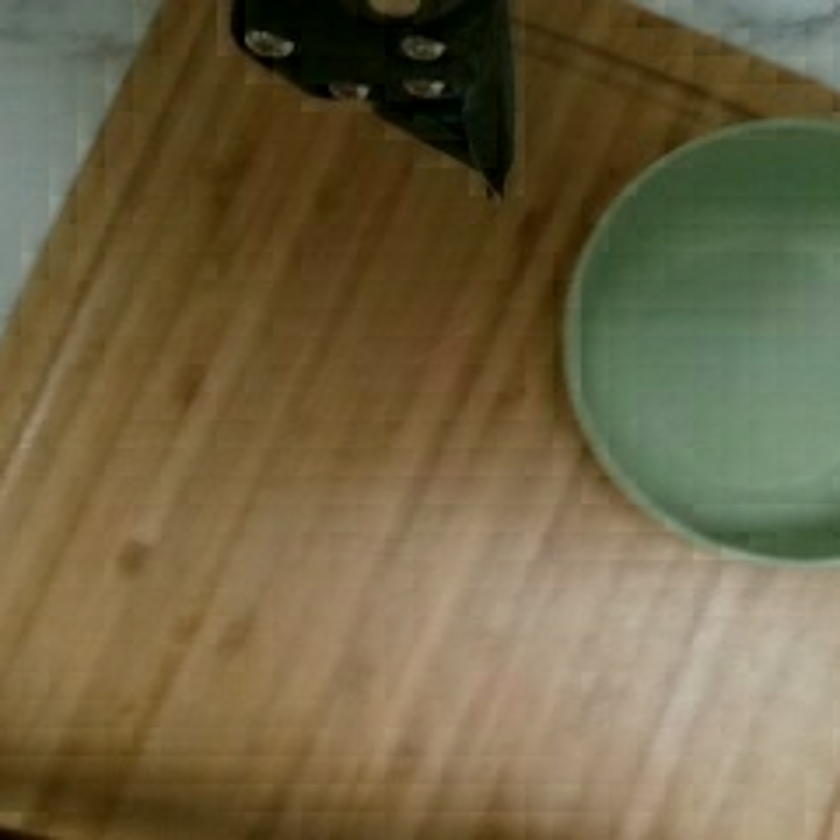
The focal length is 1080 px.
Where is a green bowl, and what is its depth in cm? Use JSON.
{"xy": [799, 320], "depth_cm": 31.3}
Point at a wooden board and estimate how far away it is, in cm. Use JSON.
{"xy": [288, 603], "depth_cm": 31.4}
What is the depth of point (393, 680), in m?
0.311
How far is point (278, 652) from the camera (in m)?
0.313
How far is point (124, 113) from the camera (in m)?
0.329
